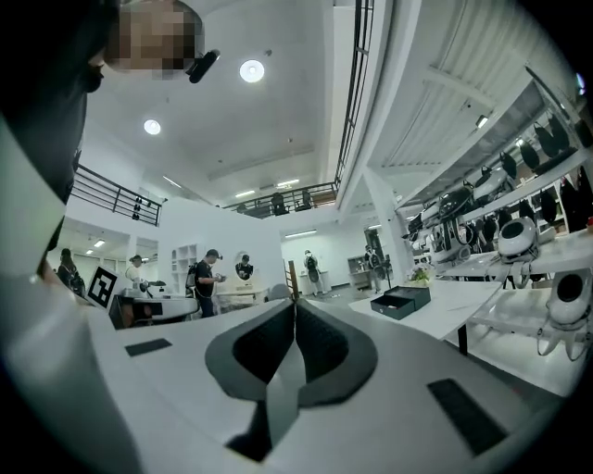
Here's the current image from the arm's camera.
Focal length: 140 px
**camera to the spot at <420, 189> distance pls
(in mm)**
About 1096 millimeters.

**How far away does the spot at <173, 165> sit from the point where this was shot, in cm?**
432.3 centimeters.

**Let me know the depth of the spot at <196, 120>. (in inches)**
Maybe 121.1 inches.

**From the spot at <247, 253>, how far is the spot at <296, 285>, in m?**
Around 1.947 meters, point to point.

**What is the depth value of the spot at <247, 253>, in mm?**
Its depth is about 2885 millimeters.

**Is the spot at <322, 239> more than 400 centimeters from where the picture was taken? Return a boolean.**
true

